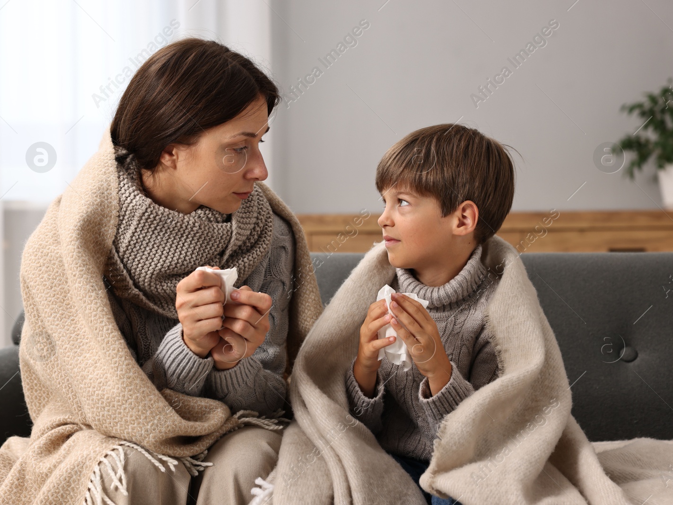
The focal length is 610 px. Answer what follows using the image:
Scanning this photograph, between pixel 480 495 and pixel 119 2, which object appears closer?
pixel 480 495

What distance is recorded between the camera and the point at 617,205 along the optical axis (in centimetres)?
305

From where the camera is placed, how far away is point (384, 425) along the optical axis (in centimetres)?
112

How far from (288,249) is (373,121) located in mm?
1959

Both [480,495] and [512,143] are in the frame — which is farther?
[512,143]

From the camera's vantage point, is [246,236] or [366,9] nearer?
[246,236]

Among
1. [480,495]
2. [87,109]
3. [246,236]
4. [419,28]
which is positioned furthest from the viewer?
[419,28]

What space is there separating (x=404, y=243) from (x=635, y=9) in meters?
2.56

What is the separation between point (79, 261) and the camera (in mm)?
937

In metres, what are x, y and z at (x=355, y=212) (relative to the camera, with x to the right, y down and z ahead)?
(0.09, -0.20, 3.06)

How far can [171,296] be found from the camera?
1.04 meters

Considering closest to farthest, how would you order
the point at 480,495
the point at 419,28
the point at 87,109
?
the point at 480,495 < the point at 87,109 < the point at 419,28

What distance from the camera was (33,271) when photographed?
976mm

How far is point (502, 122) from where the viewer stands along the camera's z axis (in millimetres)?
2984

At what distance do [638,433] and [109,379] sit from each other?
1.04 metres

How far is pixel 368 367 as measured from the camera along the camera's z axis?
1006 millimetres

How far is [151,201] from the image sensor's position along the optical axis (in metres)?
1.00

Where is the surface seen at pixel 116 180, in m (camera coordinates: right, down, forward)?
(-0.36, -0.12, 1.00)

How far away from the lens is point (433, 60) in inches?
117

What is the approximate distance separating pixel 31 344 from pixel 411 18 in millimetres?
2486

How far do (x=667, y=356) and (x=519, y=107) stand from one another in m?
1.94

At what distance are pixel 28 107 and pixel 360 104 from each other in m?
1.51

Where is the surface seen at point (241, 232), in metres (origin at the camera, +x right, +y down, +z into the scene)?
(-0.17, -0.04, 1.08)
